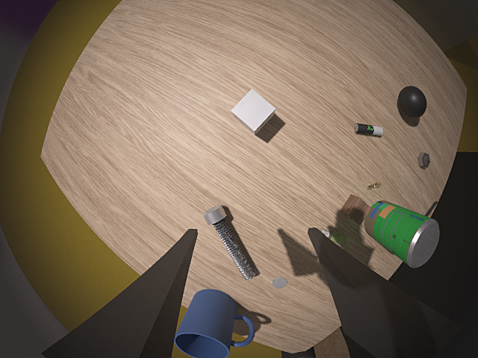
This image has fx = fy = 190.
The battery located at column 334, row 236, left or right of the fingertips, and how much?

Right by 5 in

How far must the end effector travel sideways and vertically to aim directly at the battery located at column 368, row 129?

Right by 7 in, up by 3 in

Q: lateral offset of the can from the end effector's fingertips.

Right by 8 in

Does reaching the bolt located at column 228, row 240 mean moving the hand left or right?

Left

For pointing straight at the battery located at column 334, row 236, is the needed shift up or down in the camera frame?

Down

Right or left: which way to slide the gripper toward the spot at column 263, row 139?

Right

I need the approach-axis distance from the fingertips to the battery located at column 334, row 236.

4 in

Compute the distance along the gripper's forward axis from the finger tips to the battery located at column 368, row 129.

6 in

